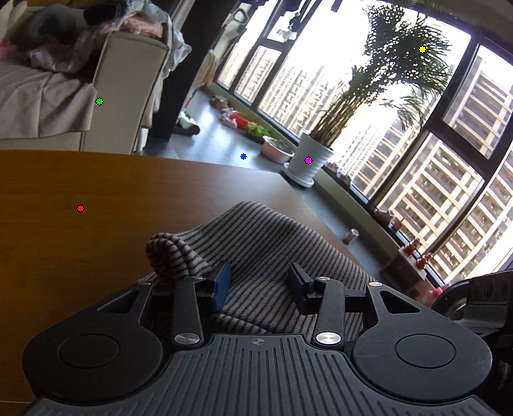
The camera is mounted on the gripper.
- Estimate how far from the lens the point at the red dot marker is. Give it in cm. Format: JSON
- {"answer_cm": 17}
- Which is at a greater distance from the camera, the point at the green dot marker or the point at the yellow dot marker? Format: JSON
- {"answer": "point at the yellow dot marker"}
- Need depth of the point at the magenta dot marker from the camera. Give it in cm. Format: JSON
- {"answer_cm": 188}
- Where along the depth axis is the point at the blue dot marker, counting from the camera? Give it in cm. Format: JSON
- {"answer_cm": 196}
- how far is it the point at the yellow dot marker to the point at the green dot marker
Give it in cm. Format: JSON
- {"answer_cm": 215}
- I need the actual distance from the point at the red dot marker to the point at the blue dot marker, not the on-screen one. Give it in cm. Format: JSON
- {"answer_cm": 185}
